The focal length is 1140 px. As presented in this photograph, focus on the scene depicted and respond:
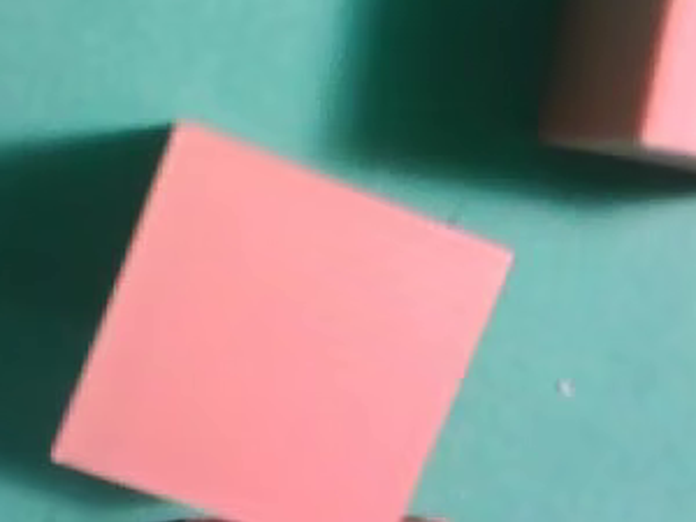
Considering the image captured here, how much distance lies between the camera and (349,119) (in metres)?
0.125

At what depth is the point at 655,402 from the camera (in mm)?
133

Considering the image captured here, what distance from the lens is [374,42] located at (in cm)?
12.4

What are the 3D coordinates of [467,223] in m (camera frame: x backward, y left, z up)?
(-0.128, -0.013, 0.004)

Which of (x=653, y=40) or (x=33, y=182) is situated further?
(x=33, y=182)

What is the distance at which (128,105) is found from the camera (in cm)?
12.2

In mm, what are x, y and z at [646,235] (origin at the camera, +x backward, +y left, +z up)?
(-131, -34, 3)

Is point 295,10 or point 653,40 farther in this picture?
point 295,10

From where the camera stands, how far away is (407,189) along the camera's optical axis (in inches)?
4.98

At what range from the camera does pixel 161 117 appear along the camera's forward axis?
0.401 feet

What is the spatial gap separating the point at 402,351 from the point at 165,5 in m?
0.049

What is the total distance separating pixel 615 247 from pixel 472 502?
0.034m

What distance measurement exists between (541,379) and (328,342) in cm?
4.3

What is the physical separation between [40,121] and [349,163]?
33 millimetres

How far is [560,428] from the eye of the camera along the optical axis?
13.2 centimetres

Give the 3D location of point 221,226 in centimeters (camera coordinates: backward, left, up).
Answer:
(-9.4, 1.0, 0.3)

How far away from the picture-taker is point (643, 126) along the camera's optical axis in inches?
3.87

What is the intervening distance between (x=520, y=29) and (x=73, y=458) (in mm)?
67

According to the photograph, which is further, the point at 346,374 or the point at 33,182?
the point at 33,182

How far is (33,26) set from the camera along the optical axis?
12.0 centimetres
